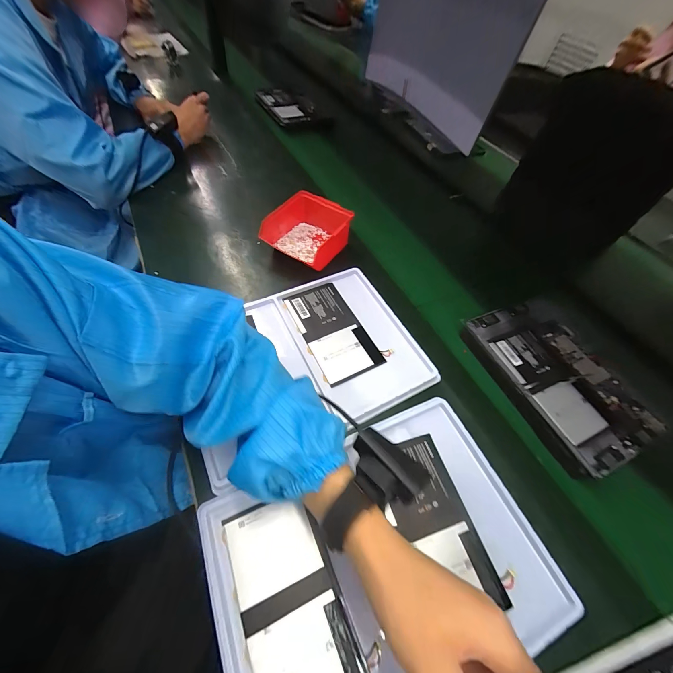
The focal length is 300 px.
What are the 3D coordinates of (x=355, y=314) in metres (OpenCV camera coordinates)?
(0.031, -0.036, 0.476)

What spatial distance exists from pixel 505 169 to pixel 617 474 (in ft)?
3.208

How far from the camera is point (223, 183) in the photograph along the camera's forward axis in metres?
0.716

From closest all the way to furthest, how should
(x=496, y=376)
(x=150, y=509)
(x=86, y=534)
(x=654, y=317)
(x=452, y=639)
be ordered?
(x=452, y=639) → (x=86, y=534) → (x=150, y=509) → (x=496, y=376) → (x=654, y=317)

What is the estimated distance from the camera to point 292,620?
0.273 metres

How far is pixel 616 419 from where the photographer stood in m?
0.405

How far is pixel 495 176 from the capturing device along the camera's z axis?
101.2 centimetres

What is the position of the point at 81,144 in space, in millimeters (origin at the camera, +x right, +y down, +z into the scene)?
(-472, -355, 547)

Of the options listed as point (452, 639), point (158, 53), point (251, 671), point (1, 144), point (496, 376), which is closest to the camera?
point (452, 639)

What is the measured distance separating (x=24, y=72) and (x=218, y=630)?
0.842m

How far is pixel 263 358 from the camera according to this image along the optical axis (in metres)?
0.304

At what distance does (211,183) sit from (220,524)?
2.374ft

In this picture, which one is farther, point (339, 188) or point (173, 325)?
point (339, 188)

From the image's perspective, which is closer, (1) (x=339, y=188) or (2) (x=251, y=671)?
(2) (x=251, y=671)

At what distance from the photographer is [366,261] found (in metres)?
0.540

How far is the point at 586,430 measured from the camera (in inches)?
15.42

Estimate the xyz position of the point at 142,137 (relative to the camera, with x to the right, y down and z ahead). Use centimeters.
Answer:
(-41.2, -42.1, 62.5)

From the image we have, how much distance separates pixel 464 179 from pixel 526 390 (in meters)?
0.894

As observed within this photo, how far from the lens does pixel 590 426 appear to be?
1.300 feet

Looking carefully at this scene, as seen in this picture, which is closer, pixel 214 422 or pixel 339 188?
pixel 214 422

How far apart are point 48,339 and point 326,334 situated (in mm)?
310

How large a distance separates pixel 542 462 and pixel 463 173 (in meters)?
0.959

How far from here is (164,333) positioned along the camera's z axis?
0.248 meters
